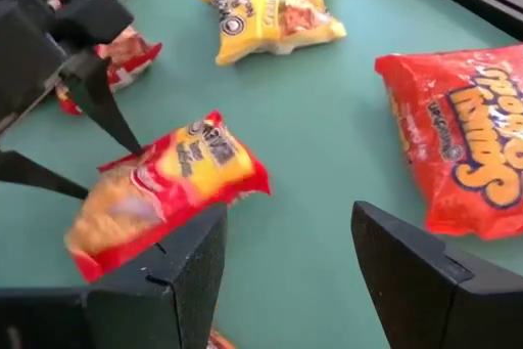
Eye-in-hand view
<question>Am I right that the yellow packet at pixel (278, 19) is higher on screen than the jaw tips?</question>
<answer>Yes.</answer>
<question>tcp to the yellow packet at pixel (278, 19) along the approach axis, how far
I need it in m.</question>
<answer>Still 0.242 metres.</answer>
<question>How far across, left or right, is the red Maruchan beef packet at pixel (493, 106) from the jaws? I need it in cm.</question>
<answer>My estimate is 12.3 centimetres to the right.</answer>
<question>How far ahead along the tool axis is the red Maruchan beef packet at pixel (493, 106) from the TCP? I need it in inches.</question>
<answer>Still 3.9 inches.</answer>
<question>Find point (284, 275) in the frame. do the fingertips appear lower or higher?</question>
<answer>The fingertips are higher in the frame.</answer>
